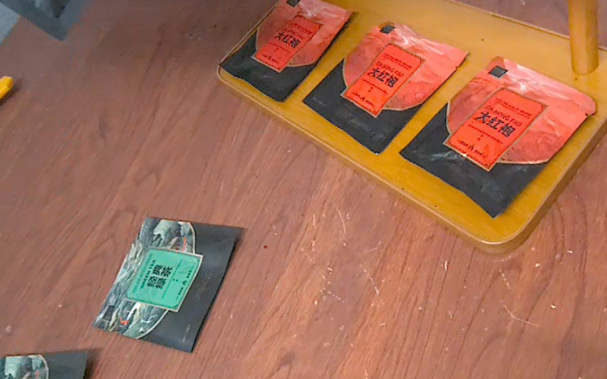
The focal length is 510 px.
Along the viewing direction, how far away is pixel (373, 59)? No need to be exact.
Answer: 366 mm
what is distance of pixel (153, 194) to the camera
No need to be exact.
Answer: 418 mm
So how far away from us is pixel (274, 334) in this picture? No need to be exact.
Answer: 300 mm
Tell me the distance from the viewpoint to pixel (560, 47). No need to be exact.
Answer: 303 mm
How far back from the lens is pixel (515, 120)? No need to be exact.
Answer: 279 mm
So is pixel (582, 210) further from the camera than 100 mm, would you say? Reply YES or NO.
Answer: YES
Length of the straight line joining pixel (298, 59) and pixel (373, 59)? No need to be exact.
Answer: 65 mm
